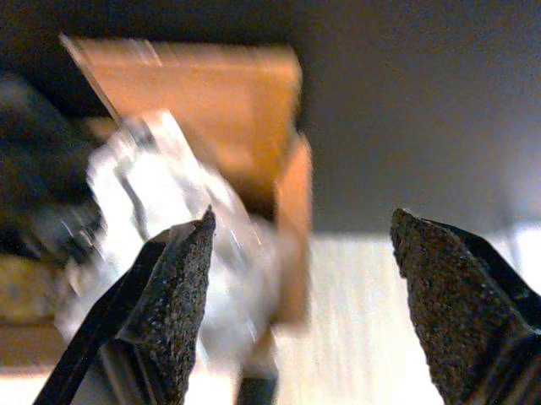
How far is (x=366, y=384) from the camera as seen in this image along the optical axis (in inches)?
23.56

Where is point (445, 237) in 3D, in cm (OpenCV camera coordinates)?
(4.1, 0.9, 8.2)

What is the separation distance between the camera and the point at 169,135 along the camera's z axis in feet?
0.95

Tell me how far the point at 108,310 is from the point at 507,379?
7.6cm

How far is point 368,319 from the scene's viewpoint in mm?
641

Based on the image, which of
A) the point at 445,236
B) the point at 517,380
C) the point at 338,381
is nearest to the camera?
the point at 517,380

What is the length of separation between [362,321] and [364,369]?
0.268 feet

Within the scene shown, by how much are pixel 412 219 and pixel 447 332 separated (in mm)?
32

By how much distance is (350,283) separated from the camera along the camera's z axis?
664mm

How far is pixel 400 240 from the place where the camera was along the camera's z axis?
10.9 centimetres

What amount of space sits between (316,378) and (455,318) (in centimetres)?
60.3

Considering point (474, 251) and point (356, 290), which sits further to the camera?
point (356, 290)

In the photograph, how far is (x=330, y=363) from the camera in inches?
24.21

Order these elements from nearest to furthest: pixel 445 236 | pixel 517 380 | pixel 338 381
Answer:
pixel 517 380 < pixel 445 236 < pixel 338 381

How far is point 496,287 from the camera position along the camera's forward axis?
67 mm

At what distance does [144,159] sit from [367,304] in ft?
1.71

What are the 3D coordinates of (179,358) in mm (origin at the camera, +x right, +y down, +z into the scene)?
(-21, 35, 77)

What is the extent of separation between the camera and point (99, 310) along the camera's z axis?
69 mm

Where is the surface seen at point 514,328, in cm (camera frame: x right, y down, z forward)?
(4.3, 2.2, 6.1)

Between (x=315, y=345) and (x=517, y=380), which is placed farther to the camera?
(x=315, y=345)

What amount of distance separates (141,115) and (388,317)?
0.56 metres

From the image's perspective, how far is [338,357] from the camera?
24.33 inches
